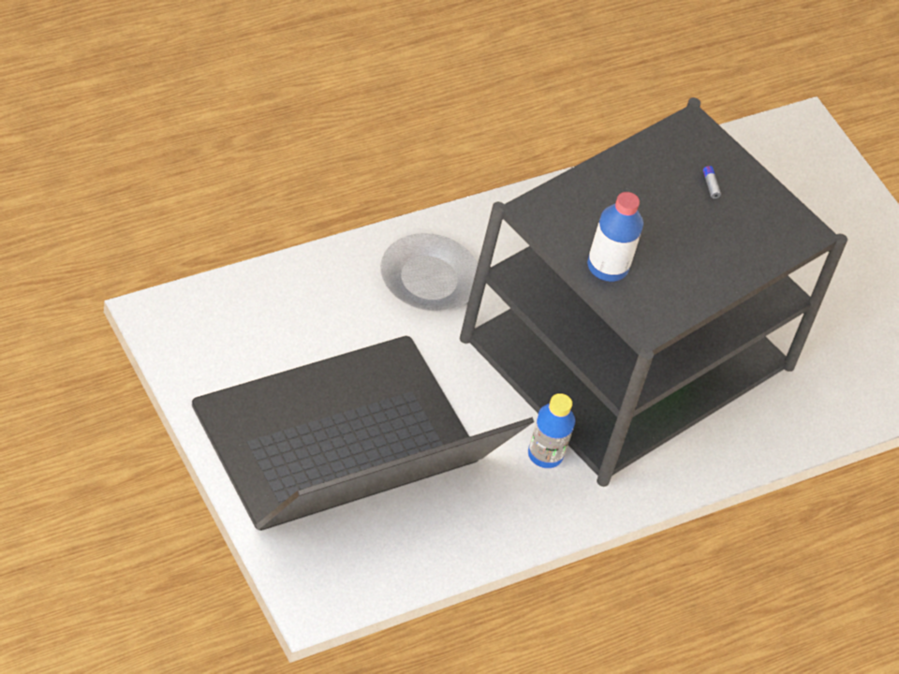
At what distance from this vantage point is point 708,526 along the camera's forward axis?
492.8cm

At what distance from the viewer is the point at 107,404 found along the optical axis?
489.0cm

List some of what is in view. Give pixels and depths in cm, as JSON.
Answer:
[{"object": "laptop", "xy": [338, 432], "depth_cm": 377.3}, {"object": "battery", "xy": [712, 182], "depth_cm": 377.5}]

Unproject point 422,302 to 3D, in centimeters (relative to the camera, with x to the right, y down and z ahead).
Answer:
(-4.0, -5.1, 394.7)

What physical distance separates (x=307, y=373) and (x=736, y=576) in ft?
4.359

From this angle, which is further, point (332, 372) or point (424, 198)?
point (424, 198)

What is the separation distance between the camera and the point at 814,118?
433.8 centimetres

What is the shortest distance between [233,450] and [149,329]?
0.828 ft

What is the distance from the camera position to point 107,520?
15.518 feet

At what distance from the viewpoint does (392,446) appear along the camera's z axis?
3.771 meters

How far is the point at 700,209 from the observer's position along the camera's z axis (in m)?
3.758

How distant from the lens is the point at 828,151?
4.295 metres

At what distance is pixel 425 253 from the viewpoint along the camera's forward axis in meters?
4.017

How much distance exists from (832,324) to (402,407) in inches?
28.06

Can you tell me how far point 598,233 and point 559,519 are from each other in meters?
0.430

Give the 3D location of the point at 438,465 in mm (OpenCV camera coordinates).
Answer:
(-15, 179, 3679)

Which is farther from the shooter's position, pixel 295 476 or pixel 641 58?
pixel 641 58
